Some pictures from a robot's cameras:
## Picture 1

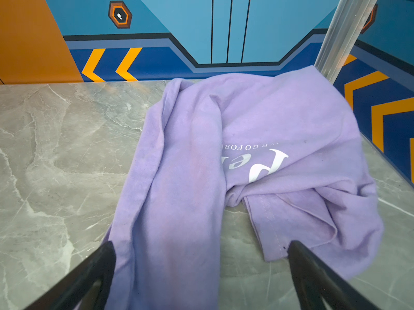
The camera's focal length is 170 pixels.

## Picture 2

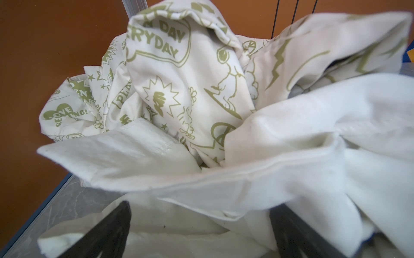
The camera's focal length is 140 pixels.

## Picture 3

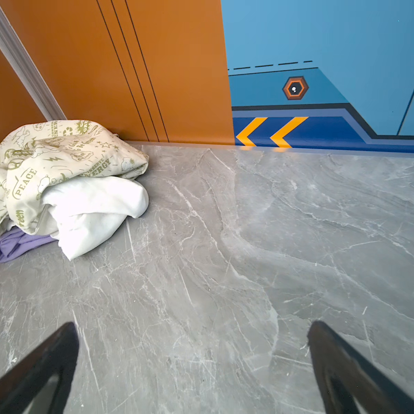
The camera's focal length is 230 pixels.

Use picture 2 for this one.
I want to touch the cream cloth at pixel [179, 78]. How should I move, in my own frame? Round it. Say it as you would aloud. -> Left two centimetres, up seven centimetres, forward six centimetres
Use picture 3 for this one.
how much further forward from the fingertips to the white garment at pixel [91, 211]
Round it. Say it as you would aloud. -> Thirty centimetres
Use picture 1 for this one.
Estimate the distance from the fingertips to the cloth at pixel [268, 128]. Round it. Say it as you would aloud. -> Eighteen centimetres
